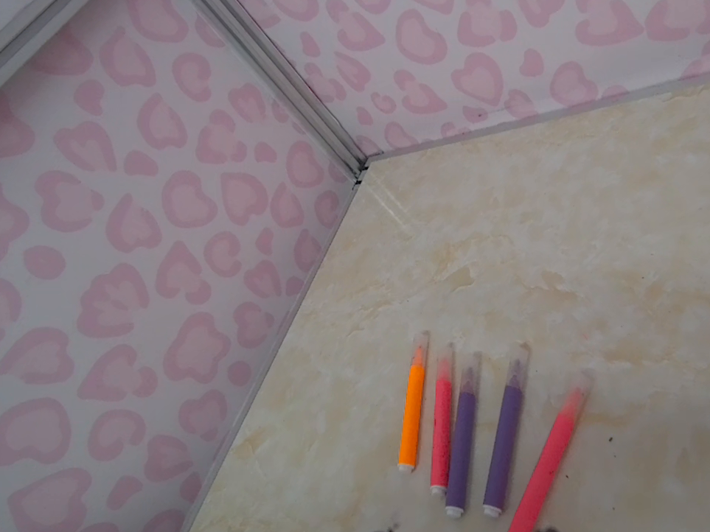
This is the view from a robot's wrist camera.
distance camera to the surface at (62, 96) (centimetres): 64
the surface at (343, 321) z distance from camera (centimetres): 64
estimated depth of the surface at (287, 175) (centimetres): 82
viewer distance to the surface at (141, 365) (centimetres): 68
the surface at (296, 183) depth from viewpoint (centimetres): 84
the surface at (343, 321) to the surface at (296, 183) straight line (centimetres): 28
